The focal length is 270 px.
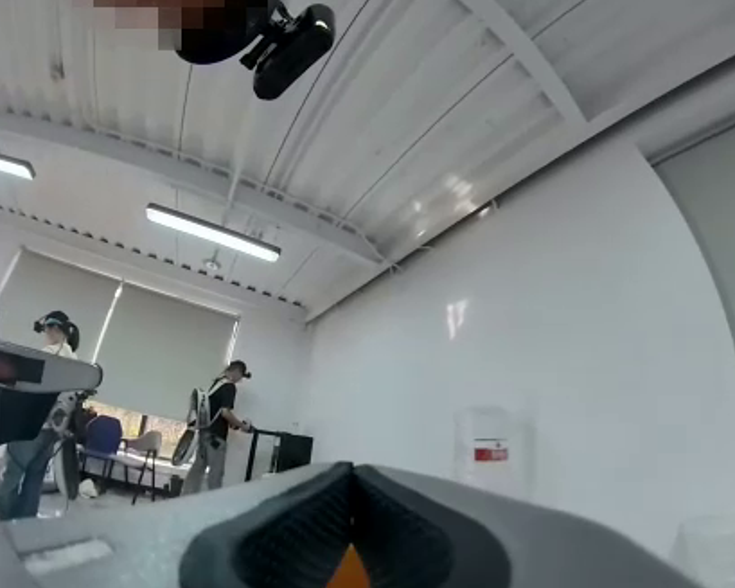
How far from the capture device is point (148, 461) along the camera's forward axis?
2091 mm

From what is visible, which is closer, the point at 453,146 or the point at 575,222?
the point at 575,222

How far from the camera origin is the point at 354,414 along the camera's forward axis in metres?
2.42

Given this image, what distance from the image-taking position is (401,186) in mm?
2093

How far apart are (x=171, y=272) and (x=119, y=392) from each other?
1742 mm

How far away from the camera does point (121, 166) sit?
158.3 cm

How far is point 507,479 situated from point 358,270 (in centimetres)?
244.5

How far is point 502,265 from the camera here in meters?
1.71

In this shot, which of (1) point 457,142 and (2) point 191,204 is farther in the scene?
(2) point 191,204

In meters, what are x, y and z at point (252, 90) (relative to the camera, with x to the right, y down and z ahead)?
(-0.691, -1.306, 1.454)

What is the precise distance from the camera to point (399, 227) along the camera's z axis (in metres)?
2.49

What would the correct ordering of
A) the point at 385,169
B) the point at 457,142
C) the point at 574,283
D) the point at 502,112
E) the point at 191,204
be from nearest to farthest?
1. the point at 574,283
2. the point at 502,112
3. the point at 457,142
4. the point at 385,169
5. the point at 191,204

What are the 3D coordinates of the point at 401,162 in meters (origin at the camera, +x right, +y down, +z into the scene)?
(0.252, -0.954, 1.912)

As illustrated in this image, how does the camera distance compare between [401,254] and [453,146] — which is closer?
[453,146]

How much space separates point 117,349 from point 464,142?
434.7cm

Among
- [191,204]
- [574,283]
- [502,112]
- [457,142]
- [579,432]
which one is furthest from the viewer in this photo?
[191,204]

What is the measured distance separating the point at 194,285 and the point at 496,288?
3573mm

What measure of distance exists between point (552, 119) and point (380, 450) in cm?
265.8

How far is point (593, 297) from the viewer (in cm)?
115.6

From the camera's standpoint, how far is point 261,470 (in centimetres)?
261.5

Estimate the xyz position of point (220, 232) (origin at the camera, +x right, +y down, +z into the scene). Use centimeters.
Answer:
(-121.0, -53.6, 207.3)

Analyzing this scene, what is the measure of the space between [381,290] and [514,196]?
1523mm

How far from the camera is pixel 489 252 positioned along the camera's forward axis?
1836mm
